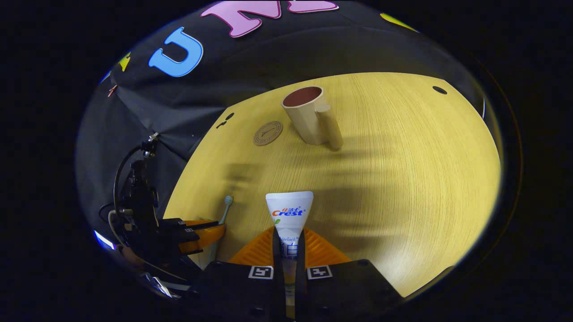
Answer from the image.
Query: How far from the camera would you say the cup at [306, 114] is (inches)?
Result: The camera is 8.0 inches from the cup at [306, 114].
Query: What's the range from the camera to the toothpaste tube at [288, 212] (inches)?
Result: 5.3 inches.
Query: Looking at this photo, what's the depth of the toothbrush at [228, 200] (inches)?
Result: The toothbrush at [228, 200] sits about 10.8 inches away.
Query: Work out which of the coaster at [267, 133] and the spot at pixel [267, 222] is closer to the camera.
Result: Closer: the spot at pixel [267, 222]
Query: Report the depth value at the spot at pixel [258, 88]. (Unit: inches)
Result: That's 21.7 inches.
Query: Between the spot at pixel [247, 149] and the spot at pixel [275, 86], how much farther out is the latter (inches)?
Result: About 6.1 inches.
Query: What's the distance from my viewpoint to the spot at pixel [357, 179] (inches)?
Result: 7.7 inches, roughly.
